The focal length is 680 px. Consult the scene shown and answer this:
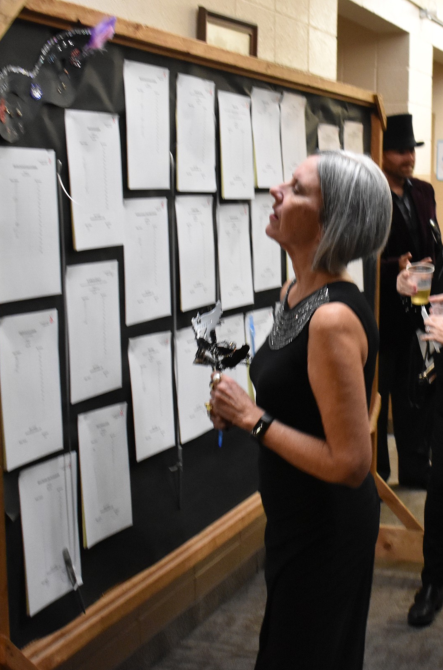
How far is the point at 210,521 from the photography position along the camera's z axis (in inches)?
78.1

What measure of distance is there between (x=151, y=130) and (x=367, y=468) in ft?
3.08

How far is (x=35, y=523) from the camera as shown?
144cm

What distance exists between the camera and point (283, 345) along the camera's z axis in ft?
4.41

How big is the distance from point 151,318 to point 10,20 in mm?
750

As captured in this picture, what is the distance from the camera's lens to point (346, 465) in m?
1.24

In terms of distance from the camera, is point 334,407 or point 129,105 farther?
point 129,105

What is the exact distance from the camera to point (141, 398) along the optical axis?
1704 mm

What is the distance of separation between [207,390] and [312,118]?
1.04 m

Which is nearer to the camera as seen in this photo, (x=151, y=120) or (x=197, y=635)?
(x=151, y=120)

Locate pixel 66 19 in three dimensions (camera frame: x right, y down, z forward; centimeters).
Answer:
(-31, -63, 135)

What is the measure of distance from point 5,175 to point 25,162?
58 mm

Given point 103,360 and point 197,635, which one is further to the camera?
point 197,635

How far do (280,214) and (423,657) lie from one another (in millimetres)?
1646

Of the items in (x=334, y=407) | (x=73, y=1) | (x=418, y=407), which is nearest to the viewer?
(x=334, y=407)

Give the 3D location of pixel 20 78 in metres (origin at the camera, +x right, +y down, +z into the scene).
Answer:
(-0.39, -0.49, 1.30)

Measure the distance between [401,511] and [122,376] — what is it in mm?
1599

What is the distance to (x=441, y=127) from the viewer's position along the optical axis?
622 cm

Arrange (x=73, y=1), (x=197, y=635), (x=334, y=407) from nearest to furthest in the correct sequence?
(x=334, y=407)
(x=73, y=1)
(x=197, y=635)

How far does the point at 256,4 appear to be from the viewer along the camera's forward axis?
275 centimetres

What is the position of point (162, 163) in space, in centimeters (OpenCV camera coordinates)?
(-15, -43, 169)

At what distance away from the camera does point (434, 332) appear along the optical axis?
2.08 meters

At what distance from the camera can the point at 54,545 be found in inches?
58.7
